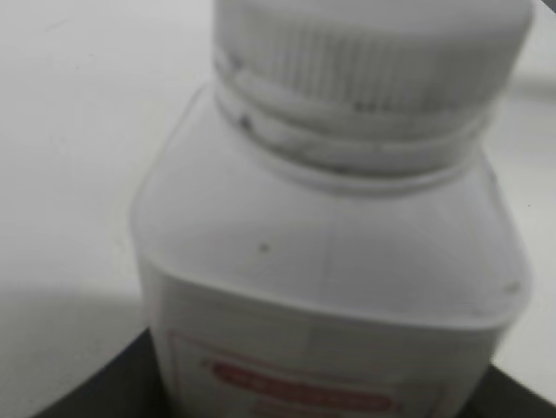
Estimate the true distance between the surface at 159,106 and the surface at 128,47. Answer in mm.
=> 78 millimeters
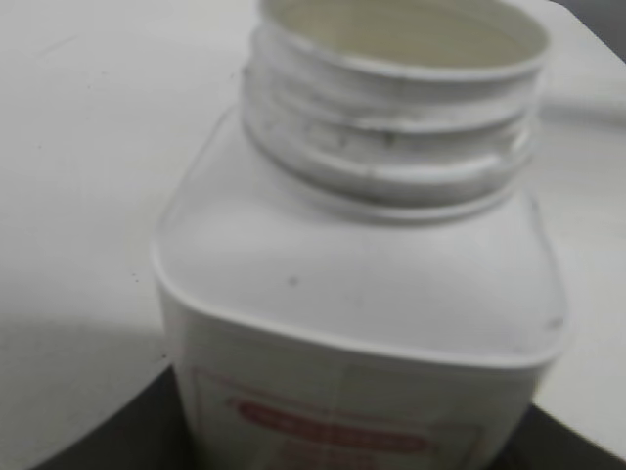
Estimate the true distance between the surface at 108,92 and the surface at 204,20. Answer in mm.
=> 137 millimeters
